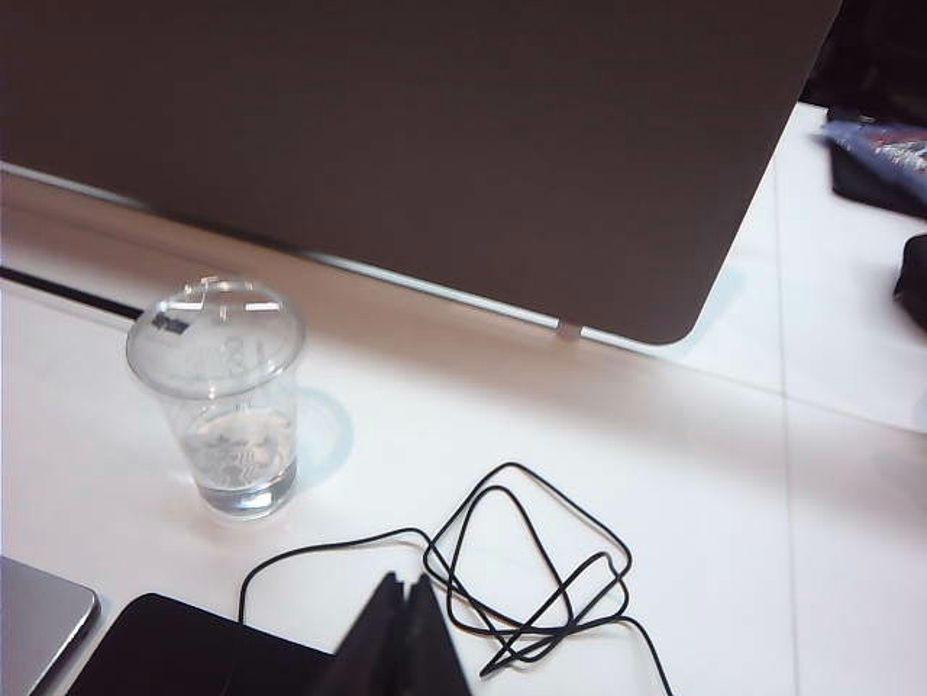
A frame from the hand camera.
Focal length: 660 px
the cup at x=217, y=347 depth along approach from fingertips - 25 cm
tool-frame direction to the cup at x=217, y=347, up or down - down
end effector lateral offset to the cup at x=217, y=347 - left by 14 cm
